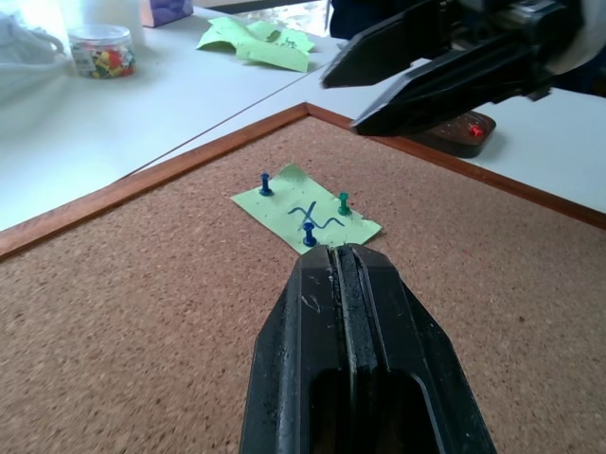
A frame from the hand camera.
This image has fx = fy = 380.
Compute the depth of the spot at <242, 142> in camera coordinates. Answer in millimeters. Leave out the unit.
279
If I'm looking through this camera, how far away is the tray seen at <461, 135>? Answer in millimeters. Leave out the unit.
329
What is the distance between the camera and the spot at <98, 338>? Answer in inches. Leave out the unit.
6
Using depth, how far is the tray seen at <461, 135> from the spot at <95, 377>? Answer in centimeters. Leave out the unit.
32
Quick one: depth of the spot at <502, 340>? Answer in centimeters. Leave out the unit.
16
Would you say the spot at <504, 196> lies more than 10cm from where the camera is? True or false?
true
